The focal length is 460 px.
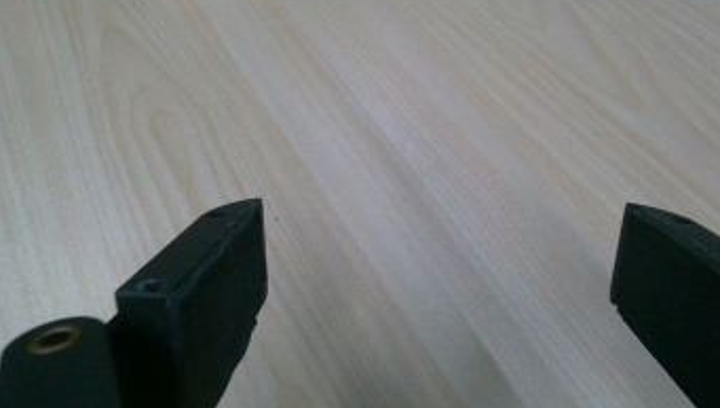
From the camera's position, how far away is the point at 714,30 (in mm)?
203

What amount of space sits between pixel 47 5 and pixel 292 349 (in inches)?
7.06

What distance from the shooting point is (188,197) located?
0.16m

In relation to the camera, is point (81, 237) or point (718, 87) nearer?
point (81, 237)

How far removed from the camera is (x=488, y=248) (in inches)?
5.90

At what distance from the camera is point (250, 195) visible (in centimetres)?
15.8

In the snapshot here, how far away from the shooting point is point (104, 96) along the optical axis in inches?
6.96

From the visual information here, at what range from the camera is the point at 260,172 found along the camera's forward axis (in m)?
0.16

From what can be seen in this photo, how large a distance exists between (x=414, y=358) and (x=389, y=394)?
0.040 ft

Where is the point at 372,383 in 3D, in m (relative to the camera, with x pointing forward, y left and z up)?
(0.130, -0.004, -0.050)

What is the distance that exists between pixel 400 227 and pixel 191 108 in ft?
0.30

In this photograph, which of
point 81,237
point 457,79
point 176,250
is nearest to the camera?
point 176,250

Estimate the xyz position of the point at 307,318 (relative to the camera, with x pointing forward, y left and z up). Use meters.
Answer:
(0.139, 0.015, -0.034)

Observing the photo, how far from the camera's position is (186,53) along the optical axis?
0.19m

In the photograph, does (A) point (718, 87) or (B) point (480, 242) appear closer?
(B) point (480, 242)

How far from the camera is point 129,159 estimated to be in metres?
0.16

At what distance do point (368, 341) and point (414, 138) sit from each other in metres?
0.07

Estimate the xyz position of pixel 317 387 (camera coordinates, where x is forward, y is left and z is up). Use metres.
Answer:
(0.130, 0.011, -0.051)

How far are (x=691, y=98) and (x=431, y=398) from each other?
0.17 meters

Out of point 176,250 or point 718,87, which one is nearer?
point 176,250

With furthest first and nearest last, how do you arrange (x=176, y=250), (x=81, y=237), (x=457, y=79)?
(x=457, y=79)
(x=81, y=237)
(x=176, y=250)

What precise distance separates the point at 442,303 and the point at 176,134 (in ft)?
0.36

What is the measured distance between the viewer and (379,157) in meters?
0.17
